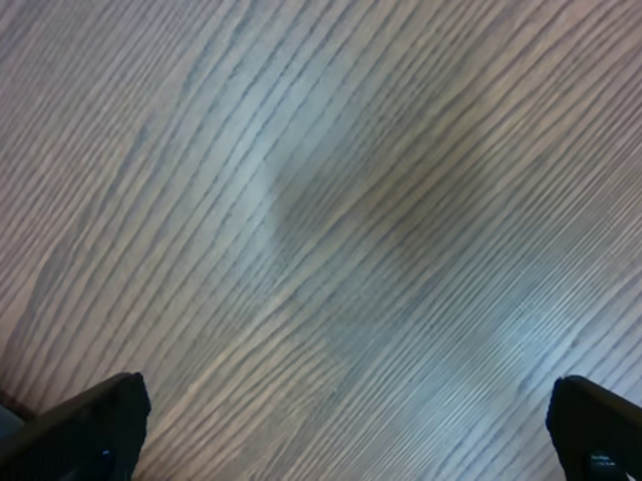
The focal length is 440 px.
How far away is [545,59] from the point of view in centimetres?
24.0

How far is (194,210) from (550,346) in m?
0.243

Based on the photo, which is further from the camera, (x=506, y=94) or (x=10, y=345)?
(x=10, y=345)

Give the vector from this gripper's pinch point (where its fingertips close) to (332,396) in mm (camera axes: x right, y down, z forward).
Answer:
(2, 69, 194)

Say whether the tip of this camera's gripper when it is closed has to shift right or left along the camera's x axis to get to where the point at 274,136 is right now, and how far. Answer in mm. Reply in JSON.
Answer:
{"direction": "left", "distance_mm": 32}

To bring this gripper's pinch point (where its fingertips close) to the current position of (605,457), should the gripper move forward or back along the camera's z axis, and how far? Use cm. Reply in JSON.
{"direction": "back", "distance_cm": 2.0}

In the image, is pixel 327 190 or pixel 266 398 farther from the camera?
pixel 266 398

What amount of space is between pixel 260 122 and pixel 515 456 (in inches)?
11.03

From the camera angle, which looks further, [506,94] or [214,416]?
[214,416]

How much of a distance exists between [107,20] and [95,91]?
1.56 inches

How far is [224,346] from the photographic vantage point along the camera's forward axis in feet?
0.937

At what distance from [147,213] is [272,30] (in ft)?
0.428

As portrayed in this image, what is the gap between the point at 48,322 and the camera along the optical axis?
288mm

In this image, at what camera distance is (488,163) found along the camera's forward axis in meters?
0.253

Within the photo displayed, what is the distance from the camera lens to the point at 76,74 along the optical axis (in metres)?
0.256

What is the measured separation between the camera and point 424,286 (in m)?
0.270

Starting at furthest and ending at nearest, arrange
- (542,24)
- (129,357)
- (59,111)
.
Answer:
1. (129,357)
2. (59,111)
3. (542,24)

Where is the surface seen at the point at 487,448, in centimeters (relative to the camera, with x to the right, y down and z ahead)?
(11.5, 14.4, 29.2)

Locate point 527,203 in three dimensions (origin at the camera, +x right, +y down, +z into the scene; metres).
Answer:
(0.126, -0.022, 0.257)

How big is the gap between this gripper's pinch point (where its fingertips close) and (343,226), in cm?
17.6

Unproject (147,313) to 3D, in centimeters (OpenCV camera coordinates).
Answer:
(-11.0, 4.6, 28.4)

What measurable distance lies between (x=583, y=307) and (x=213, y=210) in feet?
0.794

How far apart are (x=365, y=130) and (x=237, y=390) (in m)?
0.188

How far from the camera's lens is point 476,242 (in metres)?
0.263

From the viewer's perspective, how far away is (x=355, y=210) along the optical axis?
0.263 m

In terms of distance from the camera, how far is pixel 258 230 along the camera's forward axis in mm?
269

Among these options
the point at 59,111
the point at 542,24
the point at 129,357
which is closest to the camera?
the point at 542,24
